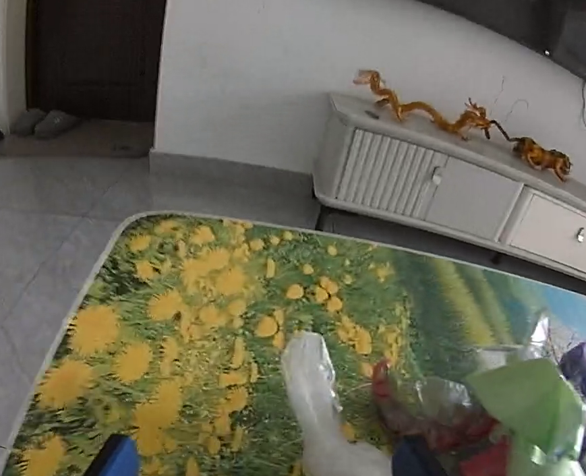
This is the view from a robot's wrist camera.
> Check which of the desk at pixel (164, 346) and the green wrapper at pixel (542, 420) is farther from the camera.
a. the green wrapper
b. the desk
b
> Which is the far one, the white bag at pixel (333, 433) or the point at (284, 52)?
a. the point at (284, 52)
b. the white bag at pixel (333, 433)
a
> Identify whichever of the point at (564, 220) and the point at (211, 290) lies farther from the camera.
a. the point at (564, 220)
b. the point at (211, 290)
a
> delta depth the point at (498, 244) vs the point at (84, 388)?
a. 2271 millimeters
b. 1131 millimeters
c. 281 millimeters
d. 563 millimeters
b
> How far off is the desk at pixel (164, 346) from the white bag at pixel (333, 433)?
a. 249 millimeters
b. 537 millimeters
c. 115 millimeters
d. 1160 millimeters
c
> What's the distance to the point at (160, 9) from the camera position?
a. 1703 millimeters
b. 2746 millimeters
a
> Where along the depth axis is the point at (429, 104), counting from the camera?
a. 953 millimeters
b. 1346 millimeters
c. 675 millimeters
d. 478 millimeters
b
